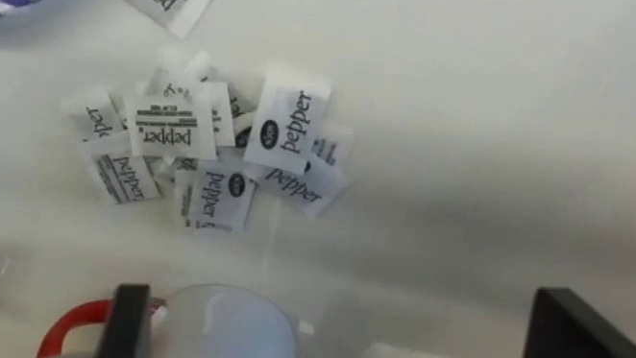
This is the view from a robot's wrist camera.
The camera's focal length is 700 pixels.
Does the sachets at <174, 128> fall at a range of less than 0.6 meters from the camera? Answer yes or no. yes
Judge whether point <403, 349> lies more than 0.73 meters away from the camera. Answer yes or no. no
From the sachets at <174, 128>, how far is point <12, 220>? 0.101 meters
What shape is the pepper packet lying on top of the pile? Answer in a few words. Rectangular
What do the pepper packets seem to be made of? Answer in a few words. Paper
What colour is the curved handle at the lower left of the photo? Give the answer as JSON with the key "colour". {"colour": "red"}
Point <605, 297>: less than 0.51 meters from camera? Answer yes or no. yes
